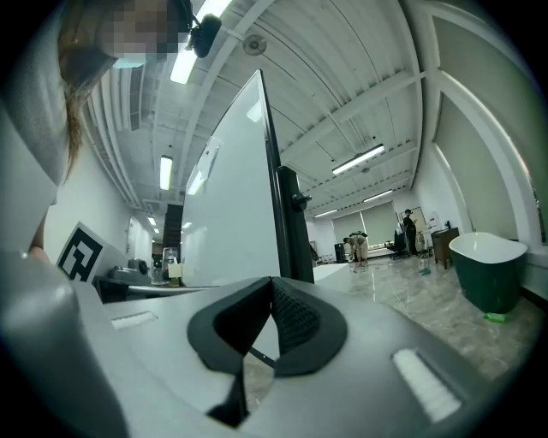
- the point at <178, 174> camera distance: 216.9 centimetres.
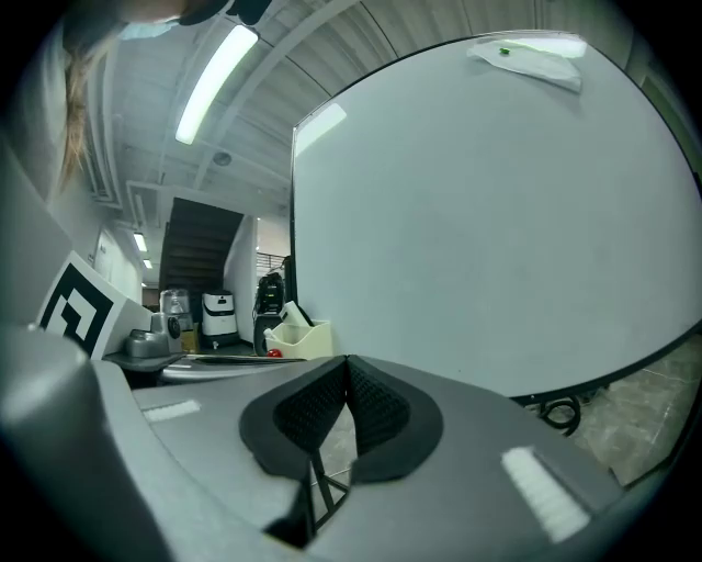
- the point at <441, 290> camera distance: 21.9 centimetres.
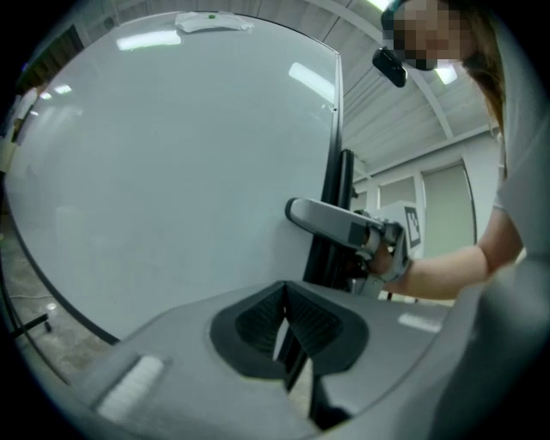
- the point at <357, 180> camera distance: 254.2 centimetres.
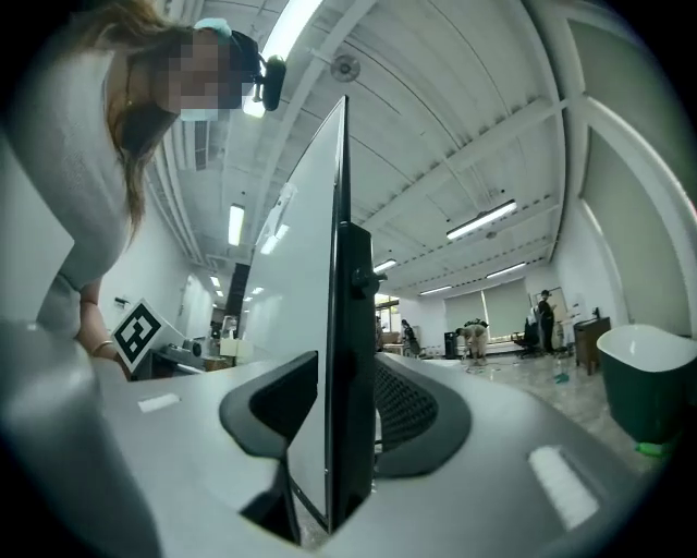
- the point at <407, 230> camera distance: 274.1 centimetres.
